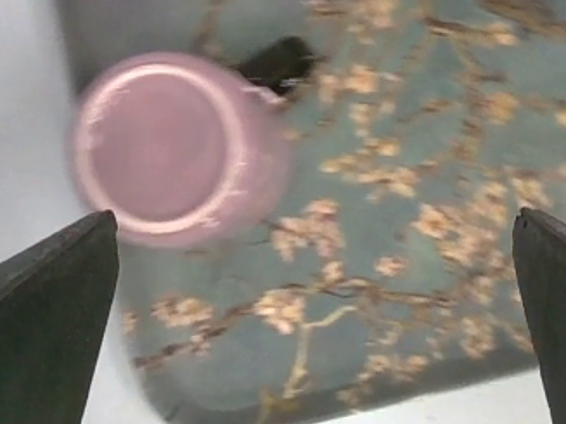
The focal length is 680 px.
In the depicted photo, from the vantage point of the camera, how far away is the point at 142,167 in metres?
0.286

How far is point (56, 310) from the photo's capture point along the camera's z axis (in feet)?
0.397

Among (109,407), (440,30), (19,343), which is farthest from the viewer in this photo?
(109,407)

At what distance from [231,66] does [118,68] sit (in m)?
0.092

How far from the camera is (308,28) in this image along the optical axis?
0.358 meters

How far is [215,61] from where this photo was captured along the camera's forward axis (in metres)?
0.366

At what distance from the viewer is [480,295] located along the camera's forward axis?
355 mm

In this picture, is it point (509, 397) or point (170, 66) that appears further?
point (509, 397)

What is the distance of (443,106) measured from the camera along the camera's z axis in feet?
1.154

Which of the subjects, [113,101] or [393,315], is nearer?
[113,101]

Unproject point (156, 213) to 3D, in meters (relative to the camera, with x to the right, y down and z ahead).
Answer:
(-0.052, 0.000, 0.285)

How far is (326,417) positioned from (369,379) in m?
0.030

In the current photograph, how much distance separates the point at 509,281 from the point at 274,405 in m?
0.140

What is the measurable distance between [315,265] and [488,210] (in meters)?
0.096

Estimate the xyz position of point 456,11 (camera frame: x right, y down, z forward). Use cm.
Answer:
(9.3, -10.7, 34.9)

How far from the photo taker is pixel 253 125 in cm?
28.0

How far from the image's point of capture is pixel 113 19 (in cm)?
37.2

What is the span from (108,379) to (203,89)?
0.185 meters

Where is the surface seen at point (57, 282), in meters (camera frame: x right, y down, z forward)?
(-0.039, 0.012, 0.121)

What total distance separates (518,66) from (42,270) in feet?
0.974

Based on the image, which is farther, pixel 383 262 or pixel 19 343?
pixel 383 262

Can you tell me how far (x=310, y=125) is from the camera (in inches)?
14.18

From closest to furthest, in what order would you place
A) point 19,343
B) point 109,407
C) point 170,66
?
point 19,343
point 170,66
point 109,407
